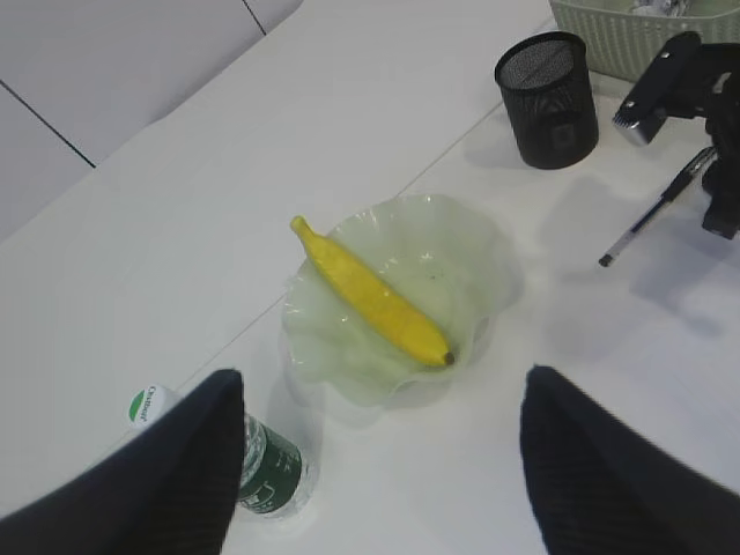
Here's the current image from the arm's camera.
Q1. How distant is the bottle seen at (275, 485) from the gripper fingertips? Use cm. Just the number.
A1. 35.7

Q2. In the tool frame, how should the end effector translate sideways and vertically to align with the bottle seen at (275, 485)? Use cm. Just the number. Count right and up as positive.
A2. -7.7, -24.6

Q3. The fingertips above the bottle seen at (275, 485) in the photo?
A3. yes

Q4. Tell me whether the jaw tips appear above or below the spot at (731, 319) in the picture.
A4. below

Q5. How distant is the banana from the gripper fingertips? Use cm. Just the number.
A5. 40.5

